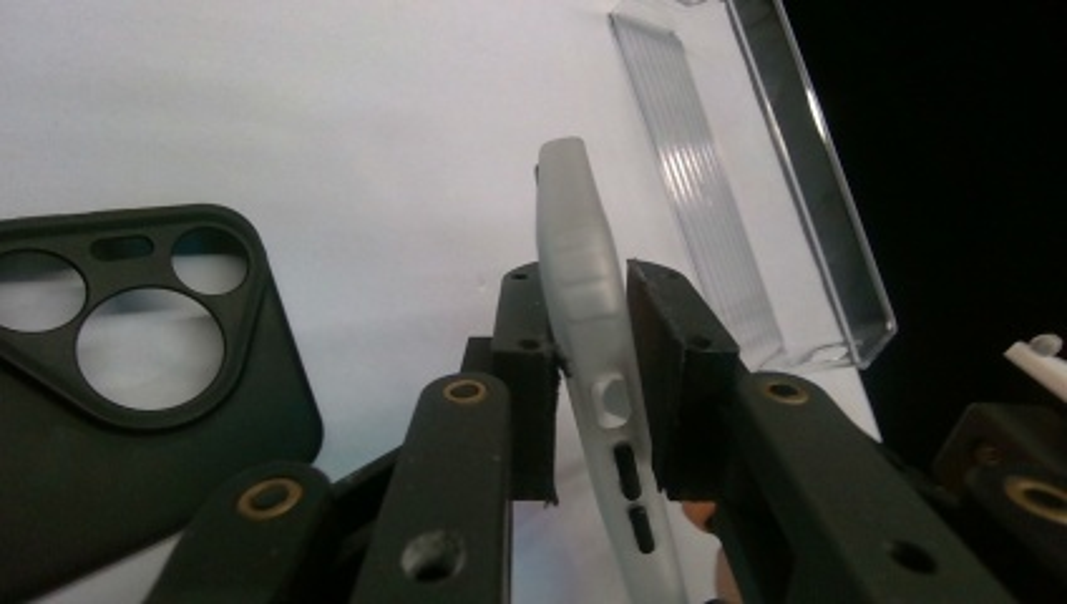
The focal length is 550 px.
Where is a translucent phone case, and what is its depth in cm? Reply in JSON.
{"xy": [580, 268], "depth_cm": 8.6}
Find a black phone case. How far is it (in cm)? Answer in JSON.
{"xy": [137, 353], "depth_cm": 13.5}
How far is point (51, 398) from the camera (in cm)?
11.3
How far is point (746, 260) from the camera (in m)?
0.39
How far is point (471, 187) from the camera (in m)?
0.23
